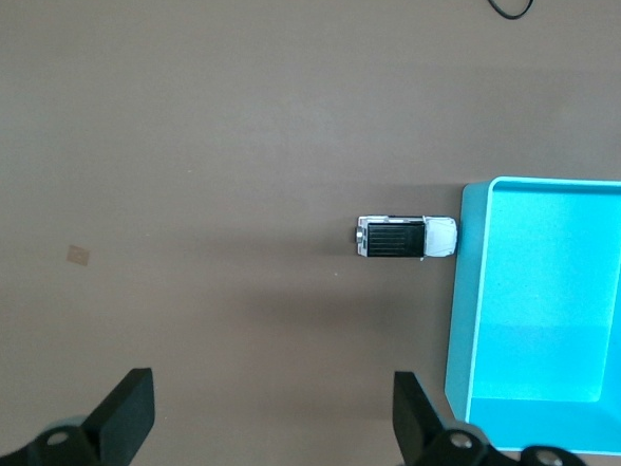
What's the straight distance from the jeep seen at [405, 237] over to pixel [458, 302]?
Straight line: 11.3 cm.
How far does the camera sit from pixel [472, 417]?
It's roughly 54.5 cm from the lens.
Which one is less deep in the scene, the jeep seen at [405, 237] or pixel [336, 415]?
The jeep seen at [405, 237], I think.
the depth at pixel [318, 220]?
Maybe 54.6 cm.
